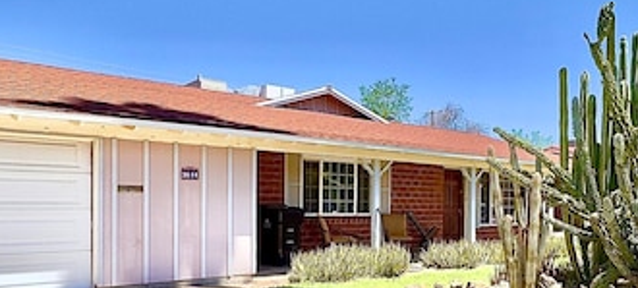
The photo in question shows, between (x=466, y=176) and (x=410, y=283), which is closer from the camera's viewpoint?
(x=410, y=283)

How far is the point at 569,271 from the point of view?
710cm

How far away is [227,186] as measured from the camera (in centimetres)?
933

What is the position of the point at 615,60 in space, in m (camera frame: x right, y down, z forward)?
(3.36, -0.92, 6.44)

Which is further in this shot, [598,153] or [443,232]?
[443,232]

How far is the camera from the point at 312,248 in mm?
11988

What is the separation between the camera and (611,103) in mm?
5887

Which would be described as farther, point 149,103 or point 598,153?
point 149,103

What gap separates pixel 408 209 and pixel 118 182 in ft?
25.1

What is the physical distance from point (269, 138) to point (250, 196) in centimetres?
123

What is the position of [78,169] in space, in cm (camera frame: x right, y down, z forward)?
(-347, 38, 809)

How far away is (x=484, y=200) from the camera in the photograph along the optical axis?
15448mm

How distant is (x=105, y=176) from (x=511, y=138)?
5629mm

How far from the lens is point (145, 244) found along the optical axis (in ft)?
27.7

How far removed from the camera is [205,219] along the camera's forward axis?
357 inches

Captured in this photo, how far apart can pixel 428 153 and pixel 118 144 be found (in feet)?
20.0

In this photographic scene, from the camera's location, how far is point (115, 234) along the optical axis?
8.18m

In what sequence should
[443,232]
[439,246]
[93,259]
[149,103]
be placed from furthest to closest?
[443,232], [439,246], [149,103], [93,259]

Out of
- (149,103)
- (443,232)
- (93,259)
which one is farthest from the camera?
(443,232)

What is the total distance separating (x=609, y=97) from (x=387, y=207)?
7.84 metres

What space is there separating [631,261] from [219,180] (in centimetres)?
618

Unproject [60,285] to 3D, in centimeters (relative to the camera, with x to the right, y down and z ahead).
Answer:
(-369, 202, 788)

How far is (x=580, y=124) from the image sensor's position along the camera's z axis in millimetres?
6419
